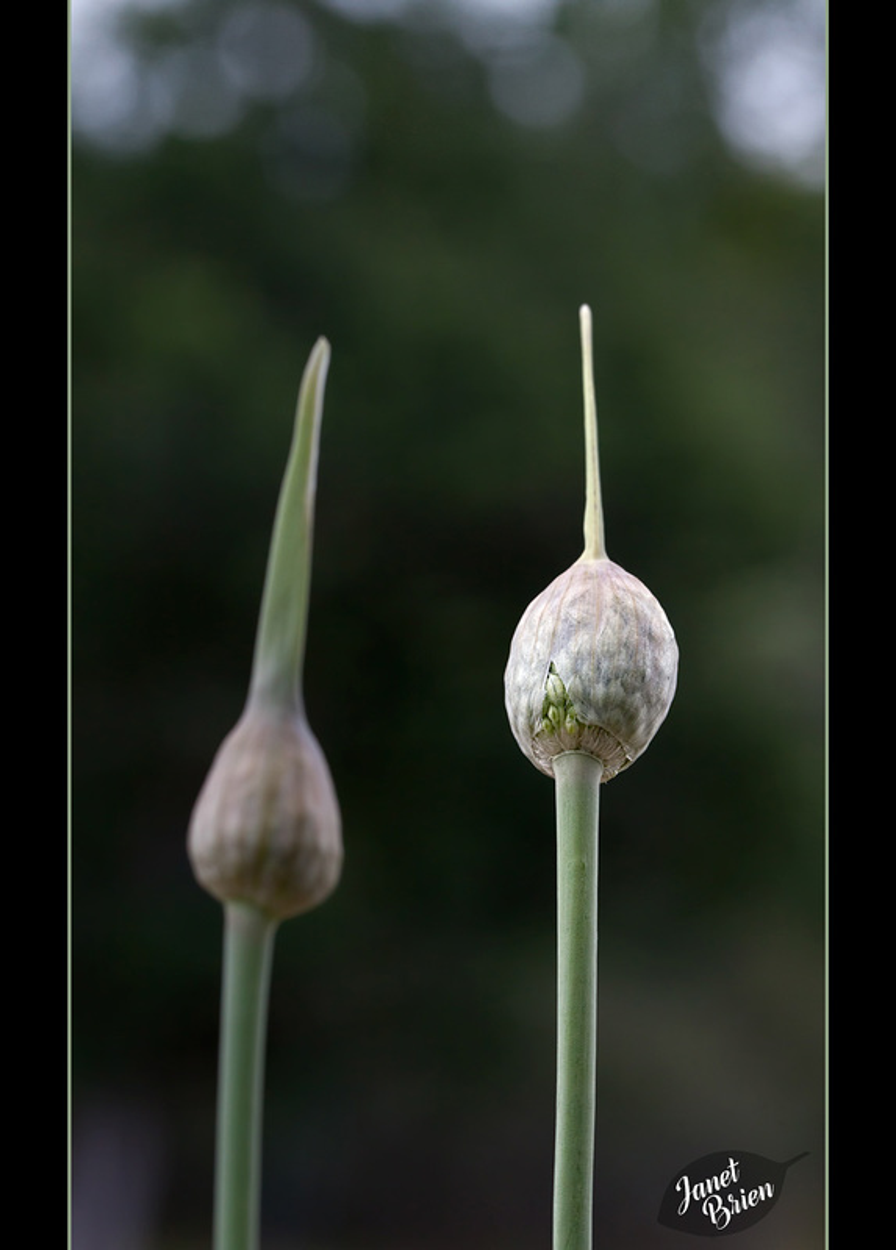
Among the bud neck seen at column 591, row 447 and the bud papery sheath seen at column 272, row 733, which one is larger lengthwise? Return JSON.
=> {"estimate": "bud papery sheath"}
